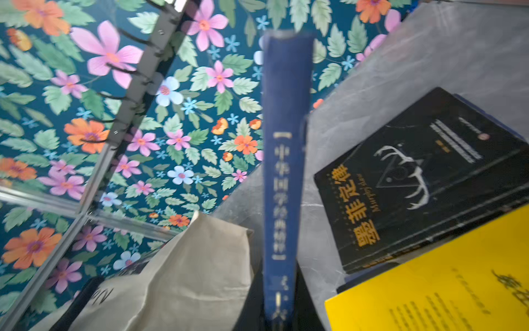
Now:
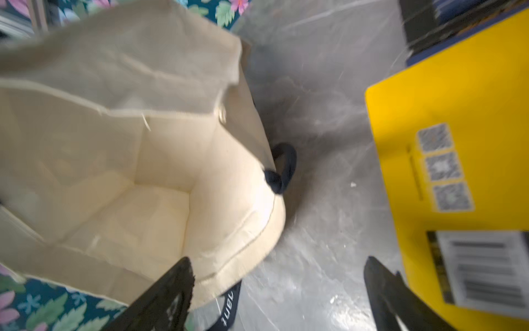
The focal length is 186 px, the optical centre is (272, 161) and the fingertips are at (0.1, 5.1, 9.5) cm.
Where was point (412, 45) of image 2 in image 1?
[344, 266]
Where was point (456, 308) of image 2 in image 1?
out of view
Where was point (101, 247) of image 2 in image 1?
out of view
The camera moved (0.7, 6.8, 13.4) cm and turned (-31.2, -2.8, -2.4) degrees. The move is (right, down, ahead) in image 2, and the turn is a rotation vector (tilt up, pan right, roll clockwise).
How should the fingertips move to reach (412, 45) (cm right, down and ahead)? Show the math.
Match in image 1: (344, 266)
Lens distortion: small, but non-square pixels can throw off triangulation
Depth by eye ≈ 13.8 cm
Right of the camera ≈ 10.4 cm
Down from the camera ≈ -8.1 cm
Offset = (right, down, depth) − fingertips = (10.4, -8.1, 13.8) − (0.1, 5.1, 9.5) = (10.3, -13.2, 4.3) cm
Between the fingers? no
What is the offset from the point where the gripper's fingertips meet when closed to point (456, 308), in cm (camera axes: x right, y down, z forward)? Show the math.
Match in image 1: out of view, so can't triangulate
Depth by eye ≈ 9.1 cm
Right of the camera ≈ 9.0 cm
Down from the camera ≈ 6.8 cm
Offset = (right, down, depth) − fingertips = (9.0, 6.8, 9.1) − (0.1, 5.1, 9.5) = (8.9, 1.7, -0.4) cm
Between the fingers? no
